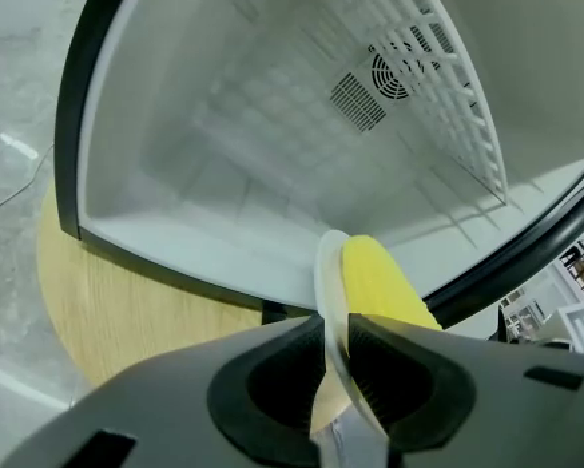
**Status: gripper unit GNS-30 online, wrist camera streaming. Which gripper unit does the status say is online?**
GNS-30

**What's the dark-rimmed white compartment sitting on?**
It's on a light wood surface with a rounded edge.

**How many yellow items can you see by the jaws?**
Just one

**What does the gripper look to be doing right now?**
It's holding a thin white dish with a yellow item on it at the opening of a white-lined compartment.

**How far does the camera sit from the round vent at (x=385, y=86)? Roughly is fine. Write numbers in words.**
Twenty-one centimetres

